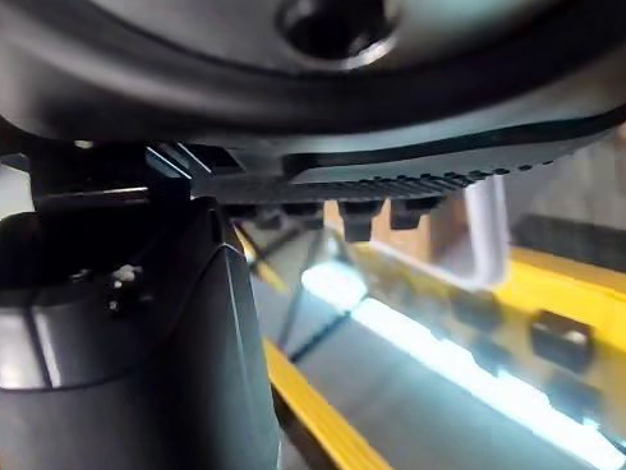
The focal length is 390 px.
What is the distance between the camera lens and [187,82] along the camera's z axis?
48 millimetres

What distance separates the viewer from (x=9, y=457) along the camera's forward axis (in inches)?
1.88

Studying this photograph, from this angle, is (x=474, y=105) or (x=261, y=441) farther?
(x=261, y=441)

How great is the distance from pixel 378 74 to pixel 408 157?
19mm

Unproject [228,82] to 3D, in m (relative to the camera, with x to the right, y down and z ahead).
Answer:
(-0.010, -0.018, 0.048)

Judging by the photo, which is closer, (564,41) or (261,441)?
(564,41)

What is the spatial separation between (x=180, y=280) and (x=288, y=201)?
0.118ft

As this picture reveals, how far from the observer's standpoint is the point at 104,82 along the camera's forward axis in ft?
0.154

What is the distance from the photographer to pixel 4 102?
0.052m

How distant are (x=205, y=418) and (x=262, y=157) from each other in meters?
0.044

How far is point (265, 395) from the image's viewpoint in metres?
0.080

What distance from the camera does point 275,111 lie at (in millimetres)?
51

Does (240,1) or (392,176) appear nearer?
(240,1)

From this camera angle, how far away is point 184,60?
0.153 ft

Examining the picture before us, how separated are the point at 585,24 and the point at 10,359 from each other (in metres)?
0.078

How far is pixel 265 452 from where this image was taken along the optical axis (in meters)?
0.077

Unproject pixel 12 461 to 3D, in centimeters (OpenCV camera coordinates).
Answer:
(-4.1, 3.1, 4.8)

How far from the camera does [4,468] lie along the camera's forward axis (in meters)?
0.050

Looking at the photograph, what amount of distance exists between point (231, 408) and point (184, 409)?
0.013 meters

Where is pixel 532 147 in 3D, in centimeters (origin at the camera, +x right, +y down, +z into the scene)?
(3.5, -1.4, 6.5)
